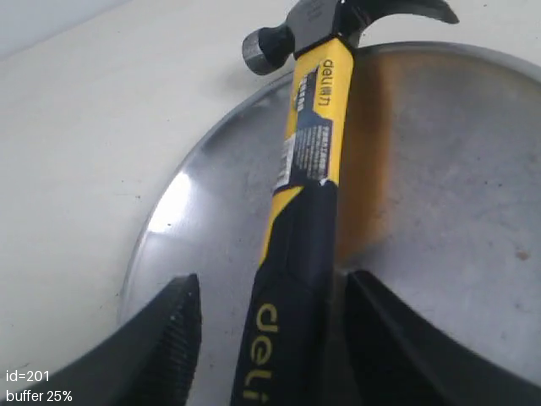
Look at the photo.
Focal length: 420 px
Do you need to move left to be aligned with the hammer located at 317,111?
nope
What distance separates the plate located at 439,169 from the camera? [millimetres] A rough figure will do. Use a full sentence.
The z-distance from the camera to the plate located at 439,169 is 156 millimeters.
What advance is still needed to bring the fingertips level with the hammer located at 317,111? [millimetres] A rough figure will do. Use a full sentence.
Counting only the direction the gripper points, the hammer located at 317,111 is ahead of the jaw tips by 51 millimeters.
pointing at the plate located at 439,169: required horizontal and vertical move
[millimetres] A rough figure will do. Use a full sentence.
The gripper is lined up with the plate located at 439,169 once it moves 63 millimeters right and 25 millimeters up.
